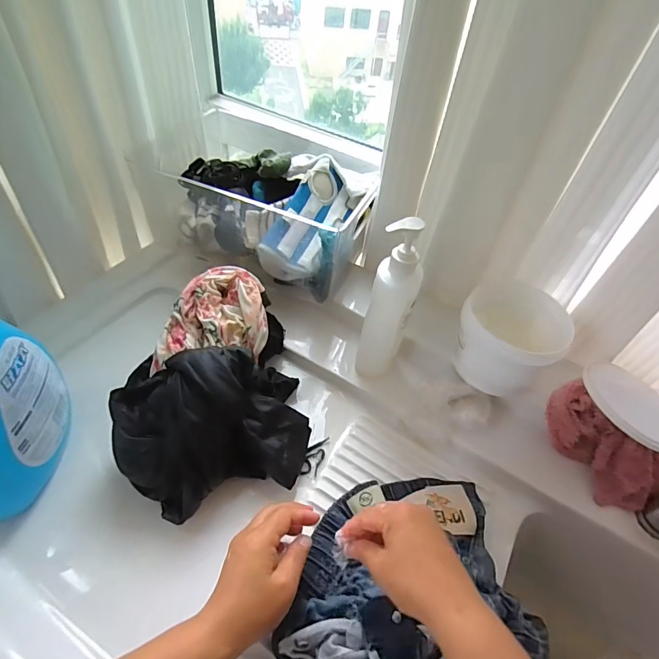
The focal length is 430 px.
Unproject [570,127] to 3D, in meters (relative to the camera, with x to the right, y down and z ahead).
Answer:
(0.239, -0.201, 0.425)

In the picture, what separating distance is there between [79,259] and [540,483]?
742 mm

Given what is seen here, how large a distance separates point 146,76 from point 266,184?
22.4cm

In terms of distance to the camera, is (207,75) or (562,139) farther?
(207,75)

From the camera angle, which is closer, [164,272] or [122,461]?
[122,461]

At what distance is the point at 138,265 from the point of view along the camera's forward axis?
76.4 centimetres

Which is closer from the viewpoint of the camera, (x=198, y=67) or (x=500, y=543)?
(x=500, y=543)

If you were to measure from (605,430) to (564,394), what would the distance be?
0.058 m

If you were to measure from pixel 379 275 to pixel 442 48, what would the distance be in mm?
236

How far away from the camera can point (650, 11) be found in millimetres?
342

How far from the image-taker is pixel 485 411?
550 millimetres

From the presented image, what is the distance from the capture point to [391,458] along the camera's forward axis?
0.544 m

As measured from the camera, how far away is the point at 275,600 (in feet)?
1.143

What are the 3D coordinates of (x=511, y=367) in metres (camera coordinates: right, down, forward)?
(0.224, 0.046, 0.527)

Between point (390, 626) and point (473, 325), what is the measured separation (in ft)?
1.089

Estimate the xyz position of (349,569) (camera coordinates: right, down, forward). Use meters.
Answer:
(0.021, 0.247, 0.441)

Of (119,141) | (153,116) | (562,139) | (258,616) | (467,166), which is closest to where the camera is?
(258,616)

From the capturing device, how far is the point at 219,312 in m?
0.556

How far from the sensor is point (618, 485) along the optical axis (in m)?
0.507

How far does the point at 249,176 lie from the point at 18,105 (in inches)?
12.77

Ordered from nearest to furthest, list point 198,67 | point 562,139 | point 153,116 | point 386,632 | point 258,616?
point 258,616 → point 386,632 → point 562,139 → point 153,116 → point 198,67

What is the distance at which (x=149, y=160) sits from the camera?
64.8 cm

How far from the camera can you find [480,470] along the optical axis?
53.5 centimetres
